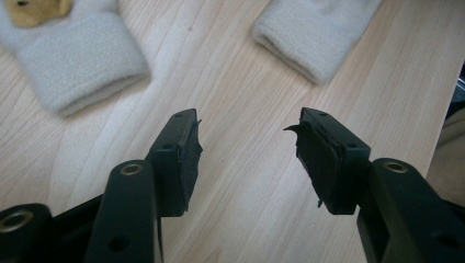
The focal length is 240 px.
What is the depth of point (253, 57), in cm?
20.1
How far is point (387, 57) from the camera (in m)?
0.224
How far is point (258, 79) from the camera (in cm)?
19.7
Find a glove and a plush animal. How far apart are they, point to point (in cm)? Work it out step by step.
Glove: pixel (78, 53), depth: about 16.0 cm
Plush animal: pixel (31, 12), depth: about 16.0 cm
Gap across the image: about 4.2 cm
Depth gap = 16.0 - 16.0 = 0.0 cm
Total distance = sqrt(gap across the image^2 + depth gap^2) = sqrt(4.2^2 + 0.0^2) = 4.2 cm
